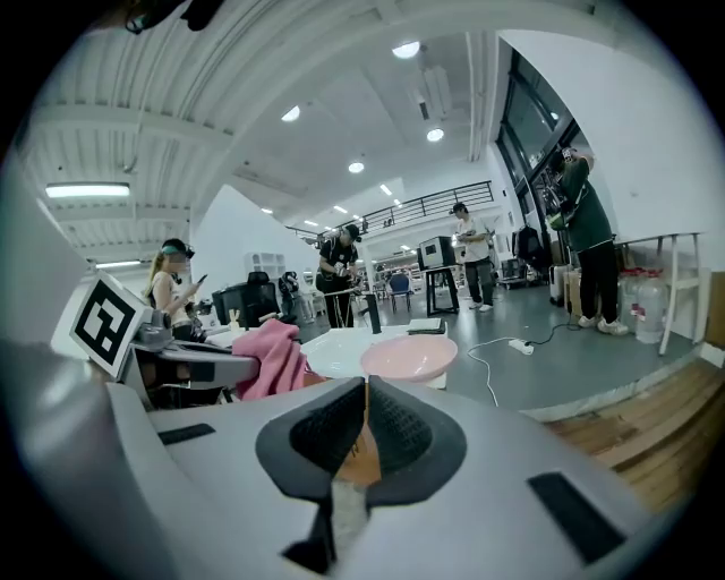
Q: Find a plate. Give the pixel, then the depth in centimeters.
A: (409, 358), 48 cm
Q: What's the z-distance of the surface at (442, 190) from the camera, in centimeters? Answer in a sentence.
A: That's 498 cm.
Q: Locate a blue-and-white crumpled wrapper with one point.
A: I can't spot any blue-and-white crumpled wrapper.
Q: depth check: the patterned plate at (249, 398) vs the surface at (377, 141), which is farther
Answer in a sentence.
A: I can't find the patterned plate in this picture.
